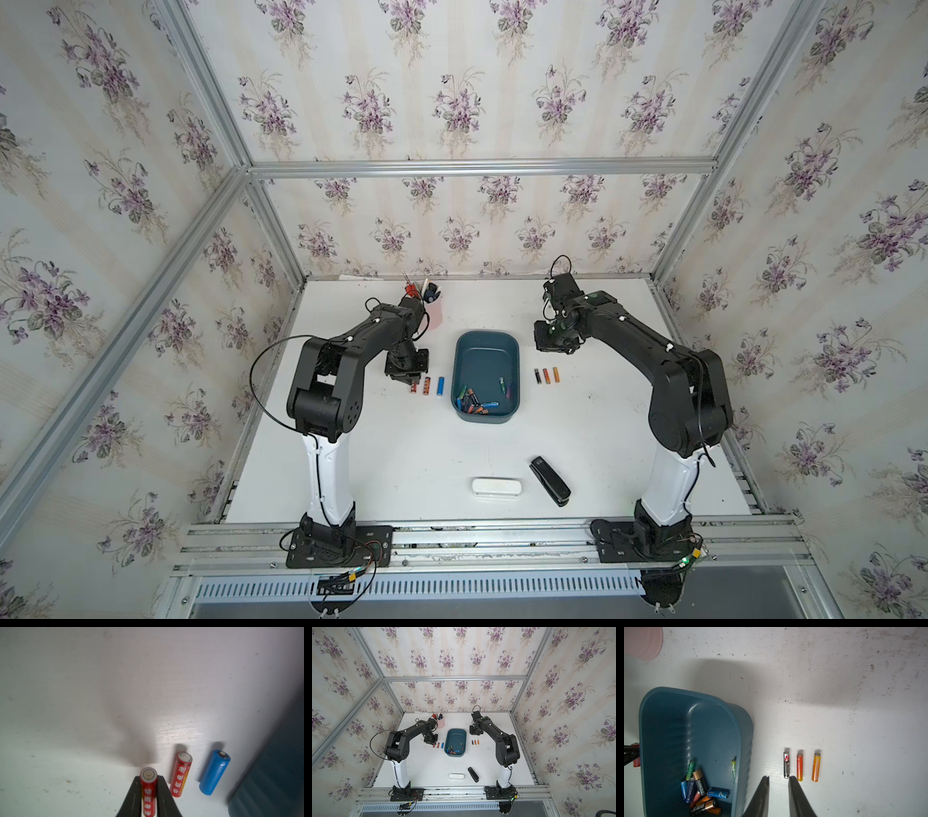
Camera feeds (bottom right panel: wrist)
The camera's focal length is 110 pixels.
How far would the fingers have to move in a straight line to touch the orange battery located at (816, 767) in inches? -> 4.0 in
How far would the fingers have to move in a straight line to touch the orange-red battery located at (799, 767) in inches? -> 3.7 in
How far would the fingers have to move in a straight line to touch the black battery located at (786, 764) in inches? -> 3.5 in
How far would the fingers have to move in a straight line to touch the teal storage box located at (665, 725) in inches? -> 8.5 in
